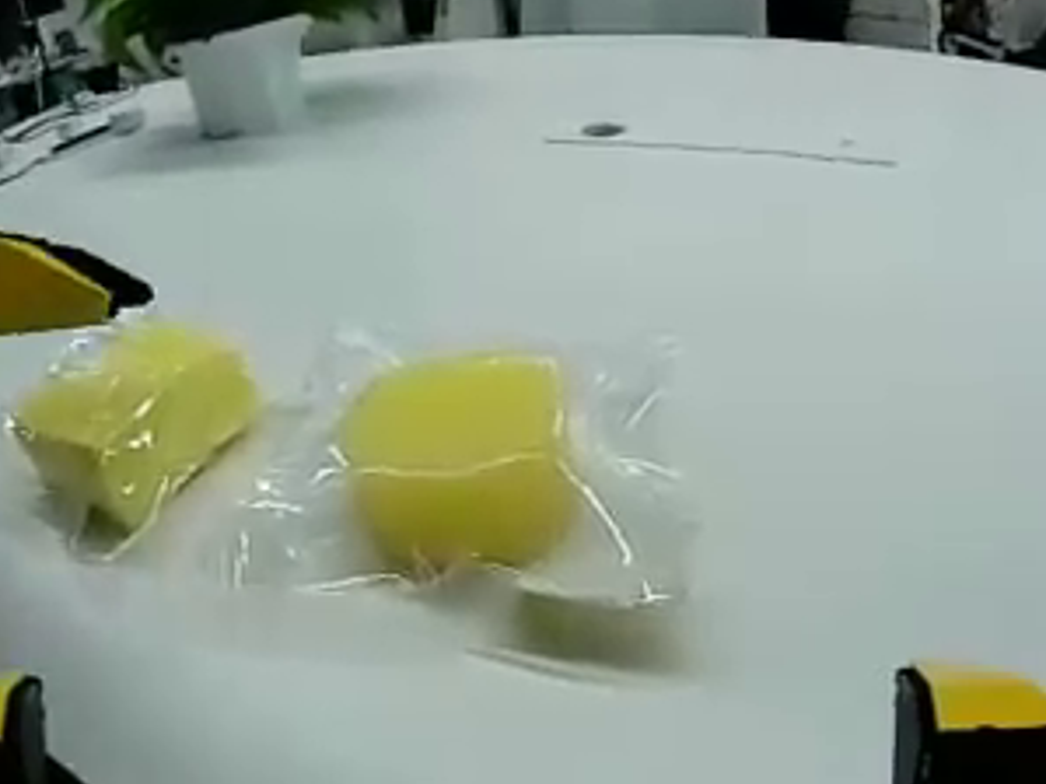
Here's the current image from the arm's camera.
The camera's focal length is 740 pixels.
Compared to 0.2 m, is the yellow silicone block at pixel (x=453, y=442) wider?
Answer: No.
